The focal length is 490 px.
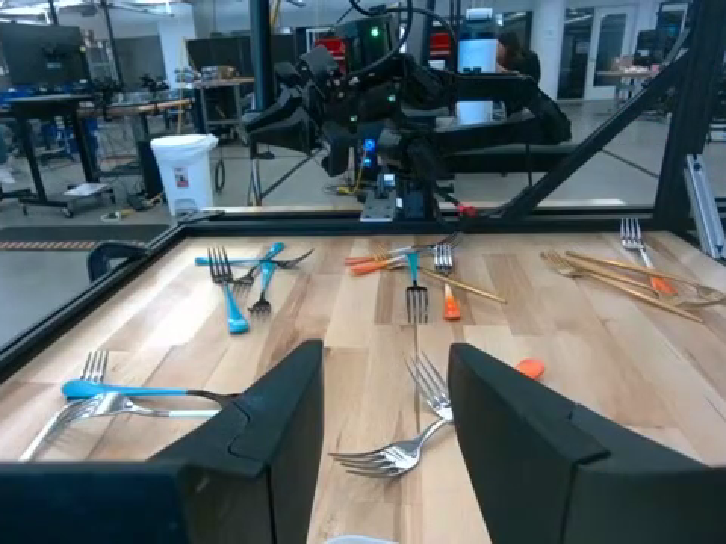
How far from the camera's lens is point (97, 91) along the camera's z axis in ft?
12.628

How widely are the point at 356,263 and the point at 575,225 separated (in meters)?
0.331

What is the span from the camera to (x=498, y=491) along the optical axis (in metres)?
0.081

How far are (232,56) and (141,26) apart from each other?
873mm

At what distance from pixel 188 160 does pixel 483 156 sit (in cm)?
302.2

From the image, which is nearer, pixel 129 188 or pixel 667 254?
pixel 667 254

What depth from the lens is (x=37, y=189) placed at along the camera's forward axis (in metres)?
4.112

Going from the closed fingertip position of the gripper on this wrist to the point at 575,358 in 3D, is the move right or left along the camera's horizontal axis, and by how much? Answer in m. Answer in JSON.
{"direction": "right", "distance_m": 0.174}

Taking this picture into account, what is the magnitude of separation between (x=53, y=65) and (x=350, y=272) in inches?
158.45

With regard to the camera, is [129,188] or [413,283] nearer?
[413,283]

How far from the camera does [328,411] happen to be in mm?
367

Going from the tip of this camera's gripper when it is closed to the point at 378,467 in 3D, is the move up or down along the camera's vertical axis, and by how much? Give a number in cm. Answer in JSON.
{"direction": "down", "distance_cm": 10.5}

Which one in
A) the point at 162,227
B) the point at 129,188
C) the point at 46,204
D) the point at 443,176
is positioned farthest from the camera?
the point at 129,188

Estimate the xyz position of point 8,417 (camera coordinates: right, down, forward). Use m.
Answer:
(-0.277, 0.114, 0.367)

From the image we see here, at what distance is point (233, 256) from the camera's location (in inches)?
26.89

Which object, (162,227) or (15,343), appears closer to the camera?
(15,343)

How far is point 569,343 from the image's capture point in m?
0.444

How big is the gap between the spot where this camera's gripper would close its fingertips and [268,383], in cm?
3.5

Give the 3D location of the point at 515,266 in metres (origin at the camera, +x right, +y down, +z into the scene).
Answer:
(0.187, -0.006, 0.613)

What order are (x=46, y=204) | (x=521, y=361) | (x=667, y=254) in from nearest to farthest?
(x=521, y=361), (x=667, y=254), (x=46, y=204)

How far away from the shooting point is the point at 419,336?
1.532 feet

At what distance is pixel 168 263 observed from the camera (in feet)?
2.182

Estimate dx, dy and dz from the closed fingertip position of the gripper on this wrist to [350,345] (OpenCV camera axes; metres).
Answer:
(-0.018, 0.048, 0.346)

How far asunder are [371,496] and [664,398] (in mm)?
236

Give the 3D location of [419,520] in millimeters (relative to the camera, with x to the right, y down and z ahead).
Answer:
(32, 141, 276)

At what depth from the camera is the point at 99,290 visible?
55.5 centimetres

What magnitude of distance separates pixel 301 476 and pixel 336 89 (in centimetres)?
58.7
